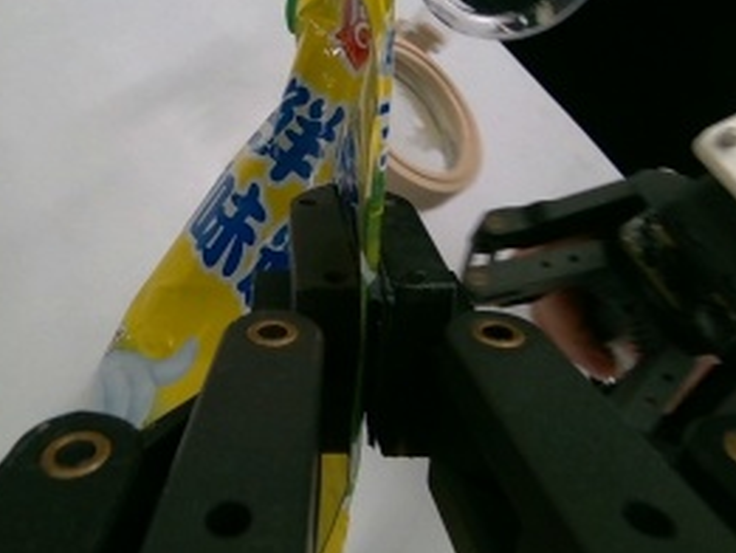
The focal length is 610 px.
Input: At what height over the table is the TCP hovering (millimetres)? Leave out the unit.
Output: 153
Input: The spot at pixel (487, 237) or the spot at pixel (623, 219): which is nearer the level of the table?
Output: spot at pixel (487, 237)
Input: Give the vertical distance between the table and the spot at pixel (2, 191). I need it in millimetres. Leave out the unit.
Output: 0
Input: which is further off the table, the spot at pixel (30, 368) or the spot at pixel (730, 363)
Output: spot at pixel (730, 363)
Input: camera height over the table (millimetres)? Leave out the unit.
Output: 232
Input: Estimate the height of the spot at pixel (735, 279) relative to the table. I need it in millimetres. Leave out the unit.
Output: 164
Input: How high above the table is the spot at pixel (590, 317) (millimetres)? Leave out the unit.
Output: 105
